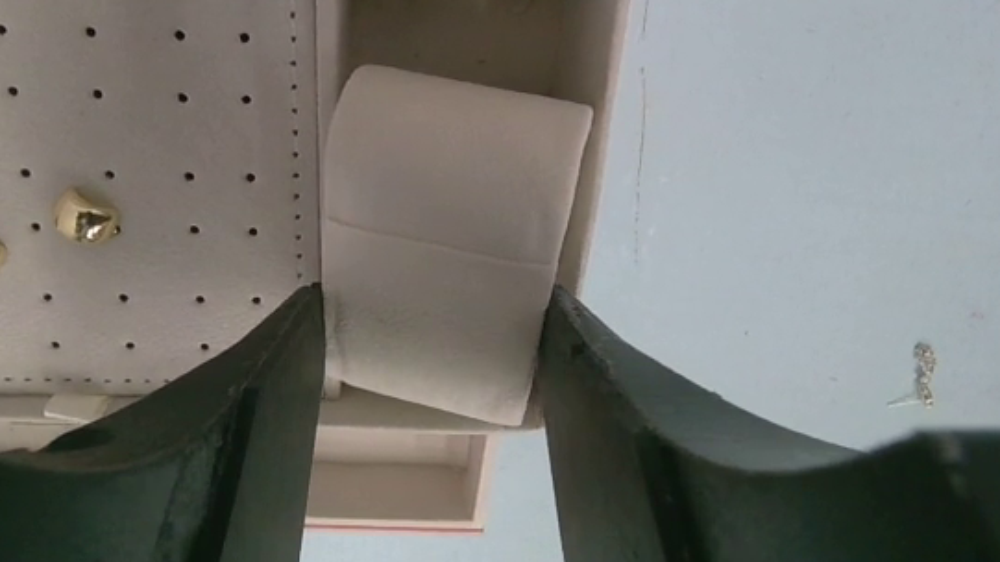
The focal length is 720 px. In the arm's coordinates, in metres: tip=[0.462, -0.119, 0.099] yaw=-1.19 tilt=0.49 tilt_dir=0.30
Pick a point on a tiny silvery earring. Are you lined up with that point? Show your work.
Tiny silvery earring: pixel (85, 220)
Where the gripper would land: (429, 302)
Gap right in the picture ≈ -0.070 m
Gap up in the picture ≈ 0.017 m
Picture right, in the arm's axes = (cos(yaw), sin(yaw)) = (cos(-1.19), sin(-1.19)) = (0.372, -0.928)
Picture up, in the arm's axes = (-sin(yaw), cos(yaw)) = (0.928, 0.372)
Move = gap right × picture right + gap up × picture up = -0.070 × (0.372, -0.928) + 0.017 × (0.928, 0.372) = (-0.010, 0.071) m
New position = tip + move = (0.462, -0.119) + (-0.010, 0.071) = (0.452, -0.048) m
Length of the move = √((-0.010)² + 0.071²) = 0.072 m
Lined up (within 0.02 m)? 0.072 ≥ 0.02, so no
